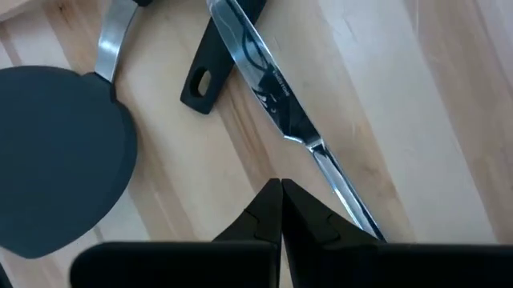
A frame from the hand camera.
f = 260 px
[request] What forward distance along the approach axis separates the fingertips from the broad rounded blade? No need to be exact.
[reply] 5cm
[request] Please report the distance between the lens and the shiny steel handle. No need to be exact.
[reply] 17cm
